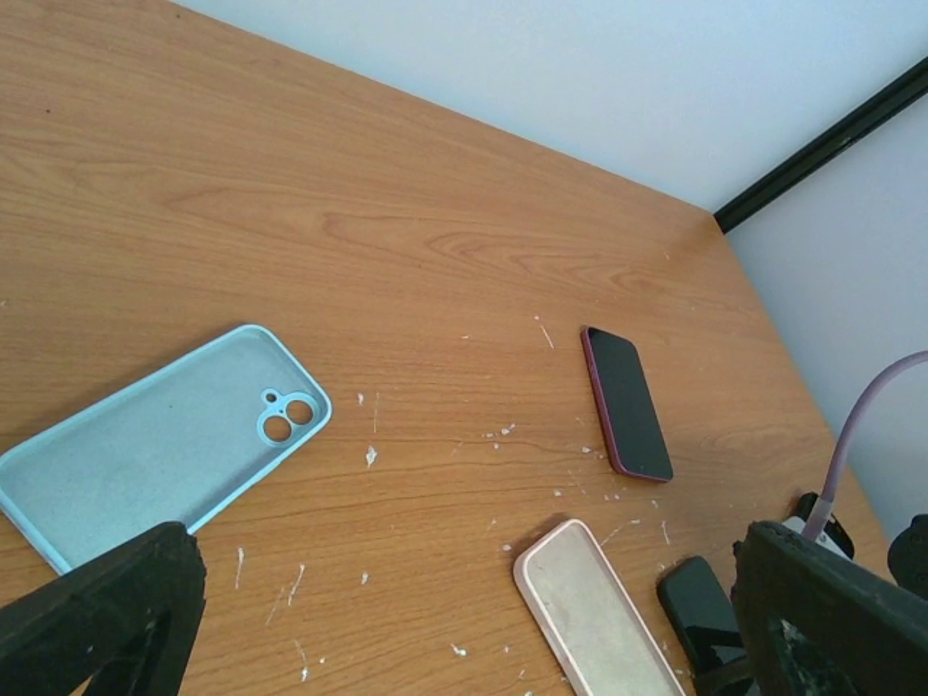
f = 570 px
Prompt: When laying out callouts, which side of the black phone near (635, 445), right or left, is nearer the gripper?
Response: left

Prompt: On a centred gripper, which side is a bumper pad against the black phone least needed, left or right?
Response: left

